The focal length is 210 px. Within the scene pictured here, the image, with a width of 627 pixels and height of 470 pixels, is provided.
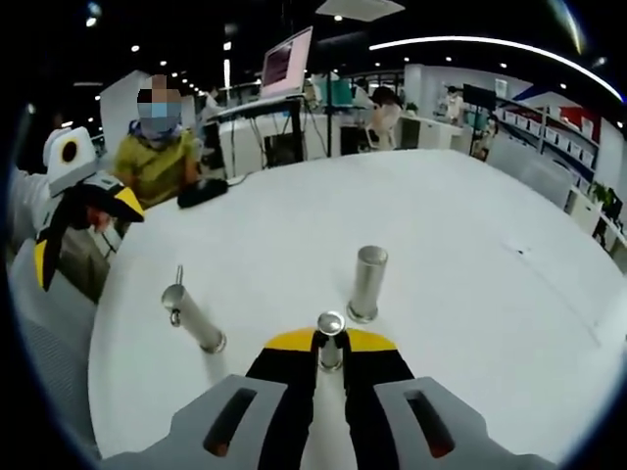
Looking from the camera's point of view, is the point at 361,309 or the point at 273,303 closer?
the point at 361,309

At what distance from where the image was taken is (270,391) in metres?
0.05

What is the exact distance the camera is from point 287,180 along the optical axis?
400 mm

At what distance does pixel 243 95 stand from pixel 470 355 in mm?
5596

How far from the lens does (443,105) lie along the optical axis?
11.952ft

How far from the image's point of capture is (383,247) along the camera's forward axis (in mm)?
233

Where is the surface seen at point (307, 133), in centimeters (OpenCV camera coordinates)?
(-14.5, -95.6, 172.0)

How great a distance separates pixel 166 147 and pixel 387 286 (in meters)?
0.92

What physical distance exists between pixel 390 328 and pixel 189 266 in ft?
0.74

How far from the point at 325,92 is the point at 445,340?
188.6 centimetres

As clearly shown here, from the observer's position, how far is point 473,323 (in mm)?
142

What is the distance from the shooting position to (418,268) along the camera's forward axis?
20.3 cm

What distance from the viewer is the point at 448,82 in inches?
126.28

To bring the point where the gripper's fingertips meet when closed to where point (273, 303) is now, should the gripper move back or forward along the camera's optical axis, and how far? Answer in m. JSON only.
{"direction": "forward", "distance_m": 0.049}

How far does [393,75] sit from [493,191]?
560.7 centimetres

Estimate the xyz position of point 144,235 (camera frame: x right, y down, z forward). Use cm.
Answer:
(-31.4, -0.5, 26.5)

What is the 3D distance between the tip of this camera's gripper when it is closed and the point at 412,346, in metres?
0.07

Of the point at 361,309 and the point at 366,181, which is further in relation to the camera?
the point at 366,181

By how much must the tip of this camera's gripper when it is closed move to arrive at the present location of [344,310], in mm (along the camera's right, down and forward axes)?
(14, 0, 43)

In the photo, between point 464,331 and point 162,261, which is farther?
point 162,261

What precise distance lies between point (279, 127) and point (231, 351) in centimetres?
191.4

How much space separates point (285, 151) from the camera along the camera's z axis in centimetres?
216.2

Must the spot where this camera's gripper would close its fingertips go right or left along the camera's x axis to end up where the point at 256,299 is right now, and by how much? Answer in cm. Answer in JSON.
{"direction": "left", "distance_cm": 6.5}

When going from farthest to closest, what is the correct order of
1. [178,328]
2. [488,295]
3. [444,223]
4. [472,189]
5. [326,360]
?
1. [472,189]
2. [444,223]
3. [488,295]
4. [178,328]
5. [326,360]

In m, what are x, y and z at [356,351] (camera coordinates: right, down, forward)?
(0.015, 0.052, 0.086)

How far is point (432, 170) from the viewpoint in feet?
1.54

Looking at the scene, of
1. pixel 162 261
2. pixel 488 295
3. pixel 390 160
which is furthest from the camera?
pixel 390 160
